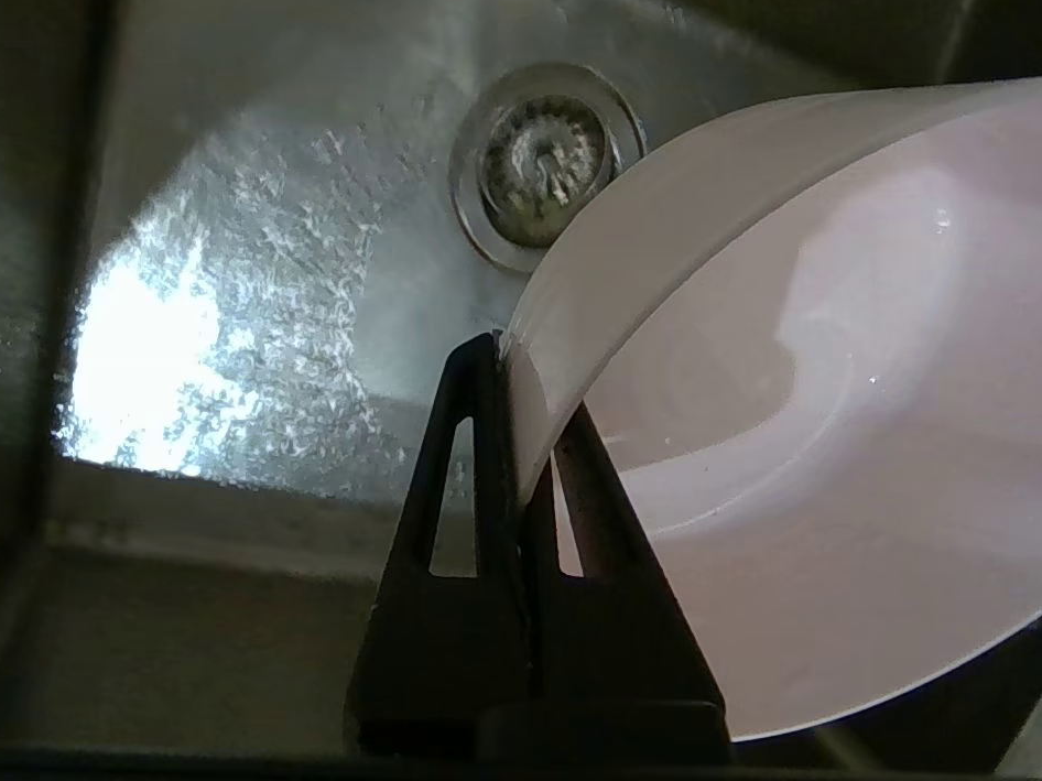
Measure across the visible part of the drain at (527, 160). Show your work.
True size ≈ 11.8 cm
Opposite edges: (464, 228), (604, 80)
Size in the image = √((604 - 464)² + (228 - 80)²) = 204 px
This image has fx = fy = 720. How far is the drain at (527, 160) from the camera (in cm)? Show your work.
Distance = focal length · true size / size in the image = 720 · 11.8 / 204 = 41.6 cm
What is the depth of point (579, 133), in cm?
41.9
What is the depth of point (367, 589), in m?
0.455
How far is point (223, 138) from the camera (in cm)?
37.5
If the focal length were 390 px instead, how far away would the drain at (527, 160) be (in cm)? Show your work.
Distance = focal length · true size / size in the image = 390 · 11.8 / 204 = 22.6 cm
